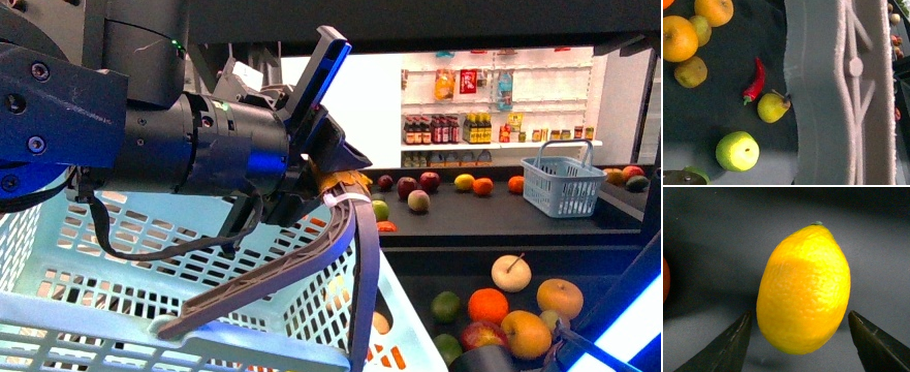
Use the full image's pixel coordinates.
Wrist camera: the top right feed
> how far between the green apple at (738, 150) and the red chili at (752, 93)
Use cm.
Roughly 17.6 cm.
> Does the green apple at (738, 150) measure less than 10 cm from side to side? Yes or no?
yes
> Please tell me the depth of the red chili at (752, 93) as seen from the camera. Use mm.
Estimated at 736 mm.
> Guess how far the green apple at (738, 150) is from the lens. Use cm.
59.7 cm.
